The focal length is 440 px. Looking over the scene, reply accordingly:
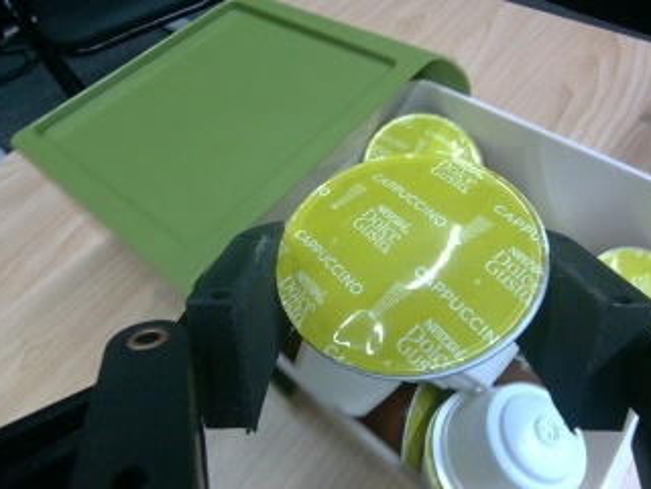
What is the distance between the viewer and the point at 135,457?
5.1 cm

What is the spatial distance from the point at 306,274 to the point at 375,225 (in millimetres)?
18

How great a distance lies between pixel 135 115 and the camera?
197 millimetres

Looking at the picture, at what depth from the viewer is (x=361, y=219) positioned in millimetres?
97

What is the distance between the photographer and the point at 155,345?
0.070m

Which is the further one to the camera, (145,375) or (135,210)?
(135,210)

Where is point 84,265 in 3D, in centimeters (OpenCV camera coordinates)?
(-16.5, 1.5, 31.6)

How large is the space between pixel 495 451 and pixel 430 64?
150mm

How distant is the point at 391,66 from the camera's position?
0.613 ft

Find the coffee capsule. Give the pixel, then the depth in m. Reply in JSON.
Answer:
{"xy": [413, 263], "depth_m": 0.088}

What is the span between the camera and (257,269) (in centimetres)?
8.3

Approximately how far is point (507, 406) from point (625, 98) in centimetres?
30.3

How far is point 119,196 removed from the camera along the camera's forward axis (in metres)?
0.165

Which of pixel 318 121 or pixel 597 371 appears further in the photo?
pixel 318 121

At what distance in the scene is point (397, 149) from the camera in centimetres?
19.4

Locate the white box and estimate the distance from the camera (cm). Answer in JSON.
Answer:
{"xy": [578, 188], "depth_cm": 17.4}

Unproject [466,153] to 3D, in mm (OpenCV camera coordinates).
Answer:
(63, -40, 191)

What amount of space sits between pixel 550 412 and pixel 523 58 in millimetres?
330

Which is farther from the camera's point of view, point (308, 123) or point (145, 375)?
point (308, 123)
